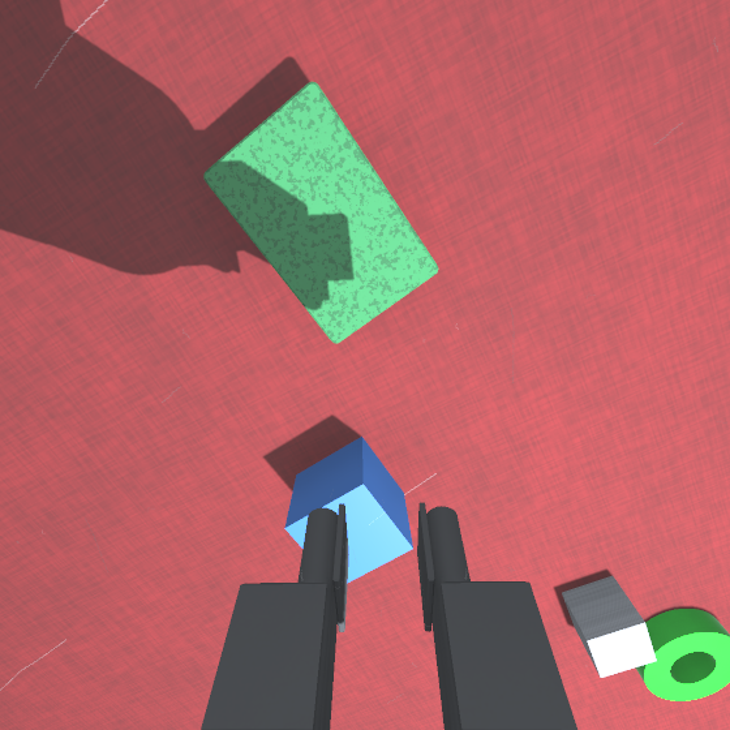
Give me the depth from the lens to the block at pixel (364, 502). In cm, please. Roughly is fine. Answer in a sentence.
The depth is 23cm.
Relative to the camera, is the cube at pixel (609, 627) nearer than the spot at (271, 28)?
no
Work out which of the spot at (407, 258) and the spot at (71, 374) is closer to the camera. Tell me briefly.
The spot at (407, 258), it seems.
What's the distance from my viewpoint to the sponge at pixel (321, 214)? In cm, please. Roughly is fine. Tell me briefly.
19cm from the camera.
